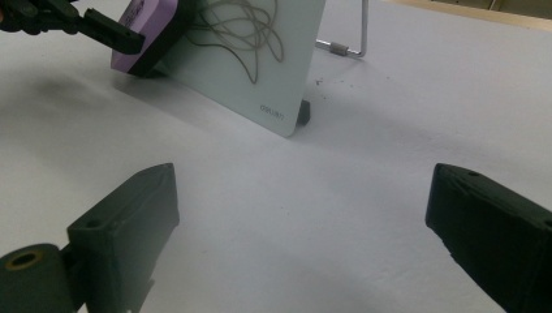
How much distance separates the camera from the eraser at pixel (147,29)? 21cm
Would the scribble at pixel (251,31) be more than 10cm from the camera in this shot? Yes
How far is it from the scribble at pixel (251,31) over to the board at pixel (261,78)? 3cm
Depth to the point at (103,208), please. 7cm
